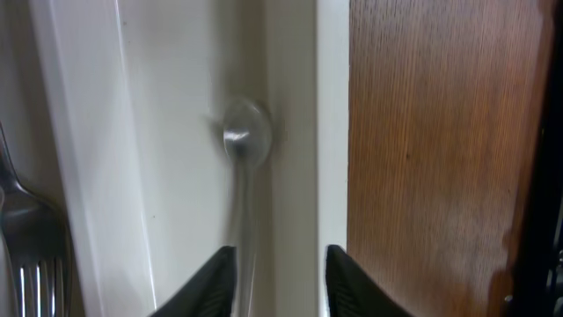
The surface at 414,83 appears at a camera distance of 0.195 metres.
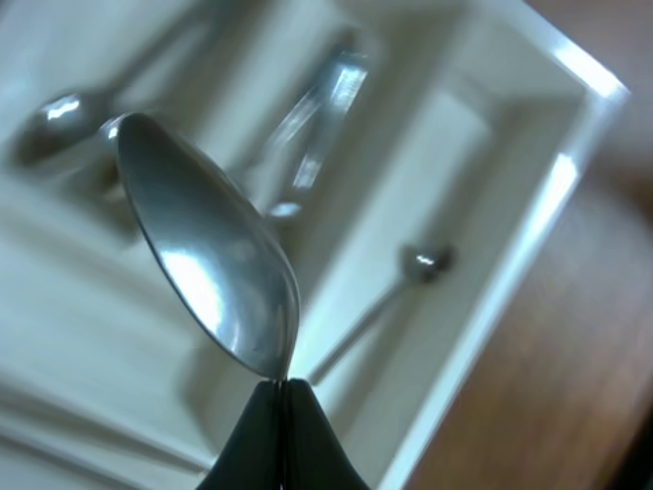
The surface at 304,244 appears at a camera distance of 0.298 metres.
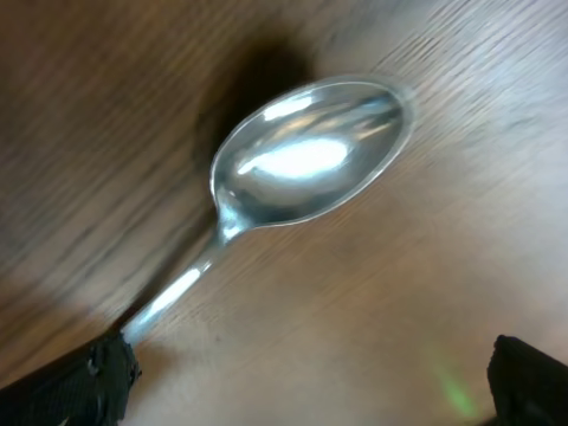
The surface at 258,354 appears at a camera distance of 0.176 metres.
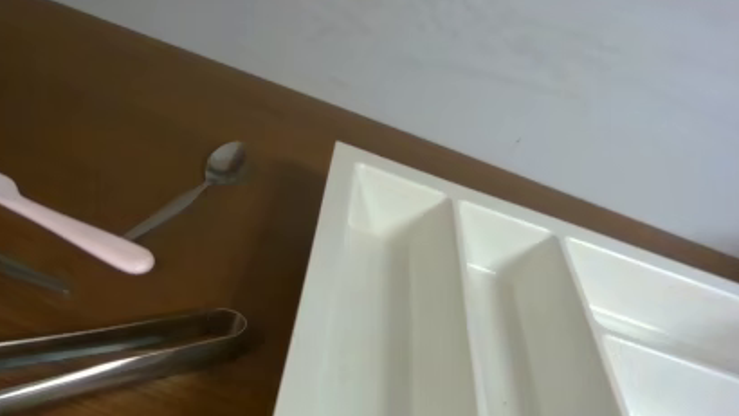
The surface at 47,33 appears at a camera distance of 0.524 metres.
